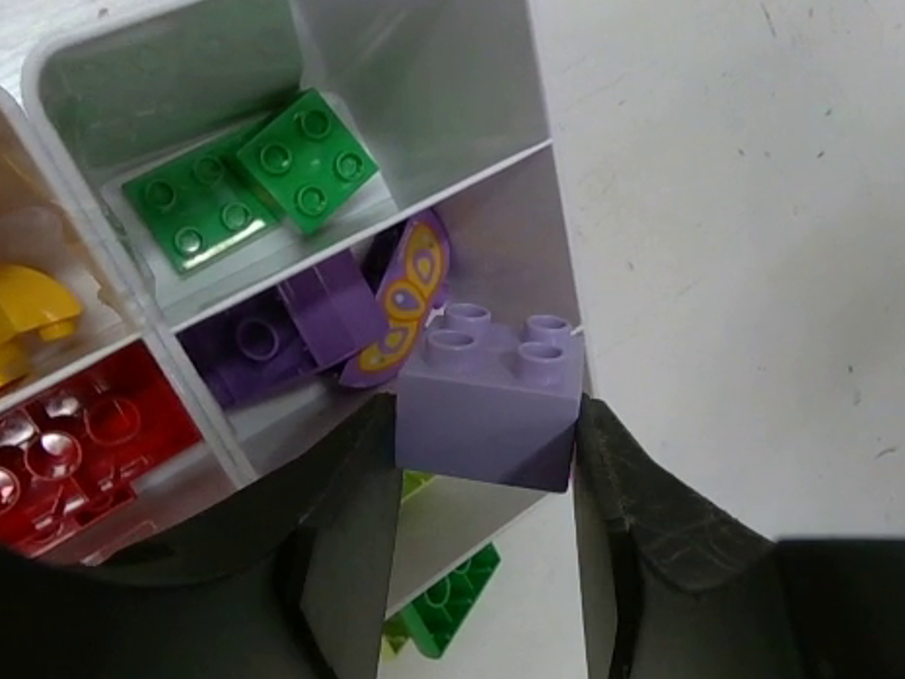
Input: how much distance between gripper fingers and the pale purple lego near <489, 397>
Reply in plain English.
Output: Roughly 19 millimeters.
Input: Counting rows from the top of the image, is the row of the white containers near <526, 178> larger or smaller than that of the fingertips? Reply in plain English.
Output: The row number is smaller for the white containers near <526, 178>.
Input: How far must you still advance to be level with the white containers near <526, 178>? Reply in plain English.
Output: It's 70 millimeters.
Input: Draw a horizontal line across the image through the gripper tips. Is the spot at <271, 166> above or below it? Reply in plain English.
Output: The spot at <271, 166> appears above the gripper tips in the image.
